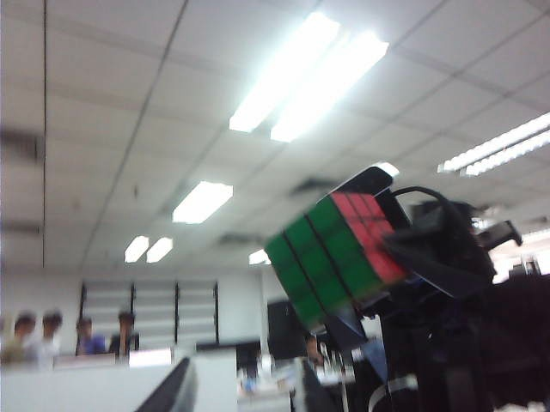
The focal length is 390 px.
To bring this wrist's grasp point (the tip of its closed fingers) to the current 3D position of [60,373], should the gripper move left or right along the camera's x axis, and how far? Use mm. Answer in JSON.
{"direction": "left", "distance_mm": 408}

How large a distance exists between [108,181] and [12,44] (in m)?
1.92

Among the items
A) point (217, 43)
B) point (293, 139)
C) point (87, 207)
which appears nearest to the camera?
point (217, 43)

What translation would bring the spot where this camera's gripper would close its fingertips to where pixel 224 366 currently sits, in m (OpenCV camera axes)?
(-0.112, 0.298, 0.727)

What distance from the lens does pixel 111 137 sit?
10.550 ft

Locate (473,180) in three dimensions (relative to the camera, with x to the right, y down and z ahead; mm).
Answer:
(2291, -316, 4689)

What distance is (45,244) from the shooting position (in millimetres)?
5538

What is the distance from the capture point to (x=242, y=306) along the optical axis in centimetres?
626.5

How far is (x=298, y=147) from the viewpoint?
11.937 feet

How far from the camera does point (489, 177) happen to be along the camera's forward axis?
463.6 cm

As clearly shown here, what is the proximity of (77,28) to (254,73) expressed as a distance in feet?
3.40

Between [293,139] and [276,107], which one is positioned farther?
[293,139]

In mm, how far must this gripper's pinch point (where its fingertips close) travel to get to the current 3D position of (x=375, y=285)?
116

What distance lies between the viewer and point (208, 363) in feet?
2.67

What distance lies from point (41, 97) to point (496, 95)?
10.812 ft

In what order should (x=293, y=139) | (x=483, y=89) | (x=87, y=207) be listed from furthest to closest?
(x=87, y=207), (x=293, y=139), (x=483, y=89)

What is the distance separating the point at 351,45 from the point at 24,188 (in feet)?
11.47

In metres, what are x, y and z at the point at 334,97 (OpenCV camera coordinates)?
(0.382, -0.801, 2.848)

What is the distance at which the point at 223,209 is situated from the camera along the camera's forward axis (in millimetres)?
5038

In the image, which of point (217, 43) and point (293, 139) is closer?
point (217, 43)

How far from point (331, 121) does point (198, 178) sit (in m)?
1.60

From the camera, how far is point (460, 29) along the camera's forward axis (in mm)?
2311

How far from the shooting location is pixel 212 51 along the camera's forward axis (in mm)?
2376

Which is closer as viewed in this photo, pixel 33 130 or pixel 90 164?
pixel 33 130

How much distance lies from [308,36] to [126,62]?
1119 mm

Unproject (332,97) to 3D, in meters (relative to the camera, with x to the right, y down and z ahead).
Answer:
(0.361, -0.798, 2.835)

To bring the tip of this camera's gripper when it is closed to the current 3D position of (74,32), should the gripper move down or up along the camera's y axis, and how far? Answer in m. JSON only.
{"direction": "up", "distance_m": 0.998}
